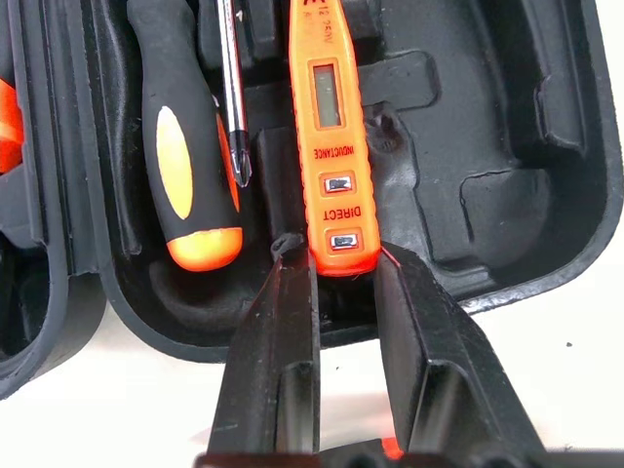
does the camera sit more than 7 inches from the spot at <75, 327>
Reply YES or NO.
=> NO
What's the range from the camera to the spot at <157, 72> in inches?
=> 4.1 inches
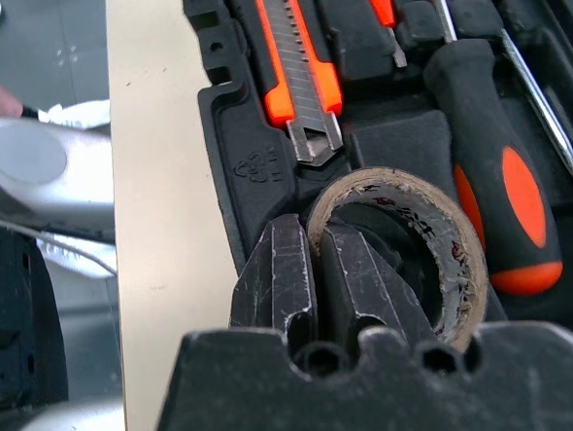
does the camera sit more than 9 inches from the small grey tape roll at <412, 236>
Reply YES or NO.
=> NO
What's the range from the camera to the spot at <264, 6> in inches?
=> 6.1 inches
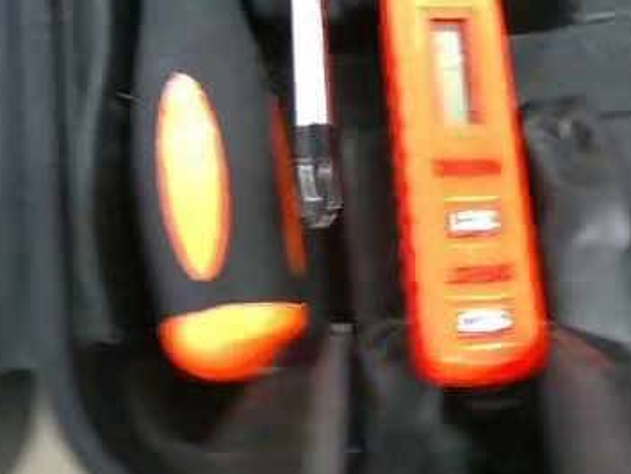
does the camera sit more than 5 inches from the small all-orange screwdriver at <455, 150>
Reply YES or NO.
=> NO
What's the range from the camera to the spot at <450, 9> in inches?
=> 4.2 inches
